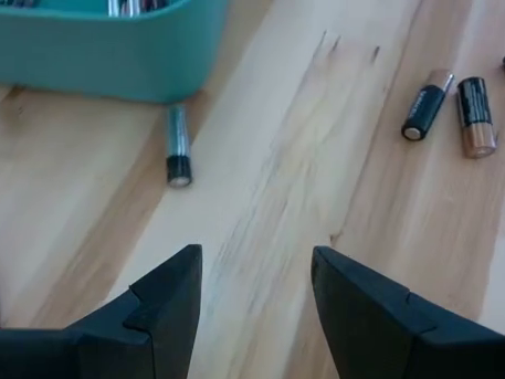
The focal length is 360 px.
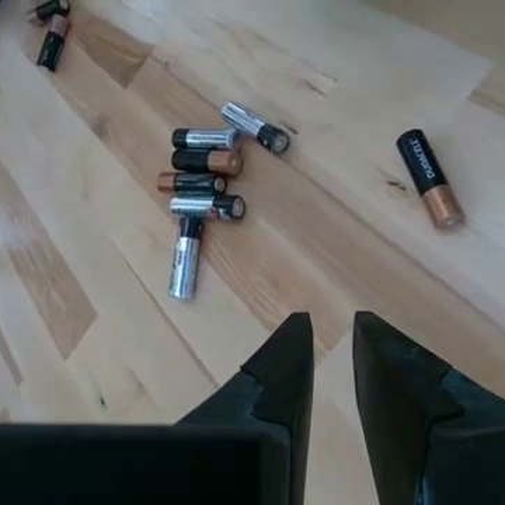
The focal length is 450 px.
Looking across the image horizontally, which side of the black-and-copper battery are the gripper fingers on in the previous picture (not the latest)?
Left
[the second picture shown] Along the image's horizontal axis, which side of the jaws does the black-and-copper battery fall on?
Right
